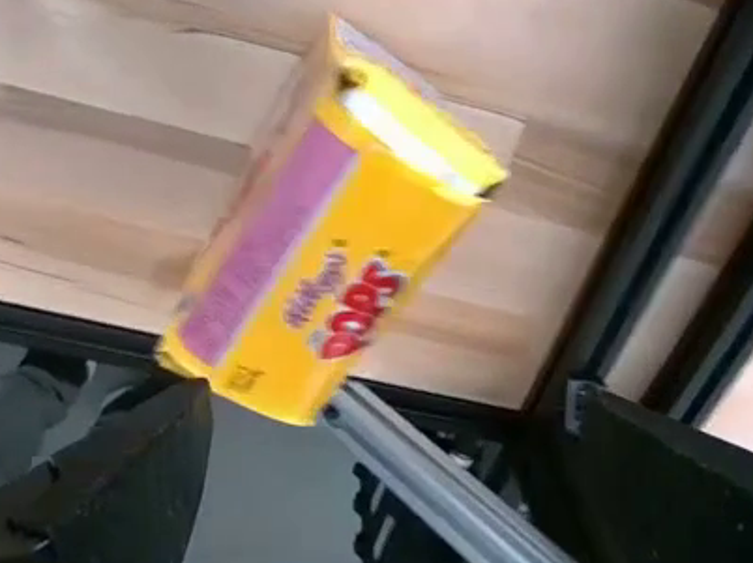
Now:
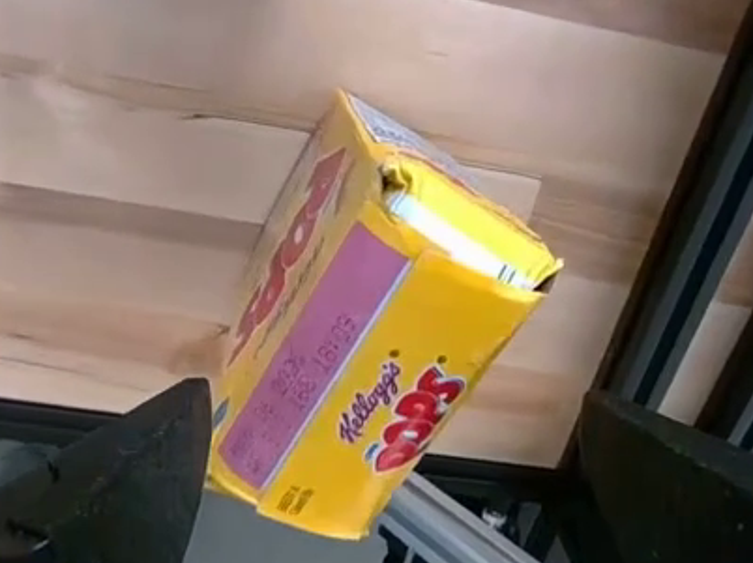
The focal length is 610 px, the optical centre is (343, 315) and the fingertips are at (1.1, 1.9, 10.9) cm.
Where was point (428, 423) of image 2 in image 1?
[370, 316]
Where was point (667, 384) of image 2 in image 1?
[629, 332]
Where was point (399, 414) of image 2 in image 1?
[343, 304]
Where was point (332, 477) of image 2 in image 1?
[279, 361]
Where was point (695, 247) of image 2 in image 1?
[667, 203]
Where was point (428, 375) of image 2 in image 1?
[370, 267]
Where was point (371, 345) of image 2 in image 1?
[319, 233]
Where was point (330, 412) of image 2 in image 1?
[278, 296]
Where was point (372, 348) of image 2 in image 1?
[319, 237]
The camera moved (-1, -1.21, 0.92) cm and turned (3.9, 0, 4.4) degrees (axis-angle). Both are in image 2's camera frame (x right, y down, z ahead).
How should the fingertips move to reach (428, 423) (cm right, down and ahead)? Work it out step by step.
Same point in image 1: (370, 316)
Lens distortion: small
Without the rotation = (370, 316) rotated by (-3.9, 0, -4.4) degrees = (372, 355)
Parallax in y = 355 − 423 = -68 px
Pixels from centre = 355 − 315 = 40 px
Depth = (focal length × move down − pixels from centre × move ahead) ÷ parallax = (610 × (-1.21) − 40 × 0.92) ÷ (-68) = (-738.1 − 36.8) ÷ (-68) = -774.9 ÷ (-68) = 11.4 cm
Right of the camera = (x − centre x) × depth ÷ focal length = (428 − 343) × 11.4 ÷ 610 = 1.6 cm
Down from the camera = (y − centre y) × depth ÷ focal length = (423 − 315) × 11.4 ÷ 610 = 2.0 cm
Offset = (right, down, depth) − fingertips = (1.6, 2.0, 11.4) − (1.1, 1.9, 10.9) = (0.5, 0.1, 0.5) cm
Between the fingers? yes
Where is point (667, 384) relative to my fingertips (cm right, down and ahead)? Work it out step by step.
Same point in image 1: (629, 332)
Lens distortion: small
Without the rotation = (629, 332) rotated by (-3.9, 0, -4.4) degrees = (632, 352)
Parallax in x = 632 − 667 = -35 px
Pixels from centre = 632 − 343 = 289 px
Depth = (focal length × move right − pixels from centre × move ahead) ÷ parallax = (610 × (-1) − 289 × 0.92) ÷ (-35) = (-610 − 265.88) ÷ (-35) = -875.88 ÷ (-35) = 25.0 cm
Right of the camera = (x − centre x) × depth ÷ focal length = (667 − 343) × 25.0 ÷ 610 = 13.3 cm
Down from the camera = (y − centre y) × depth ÷ focal length = (384 − 315) × 25.0 ÷ 610 = 2.8 cm
Offset = (right, down, depth) − fingertips = (13.3, 2.8, 25.0) − (1.1, 1.9, 10.9) = (12.2, 0.9, 14.1) cm
Between the fingers? no
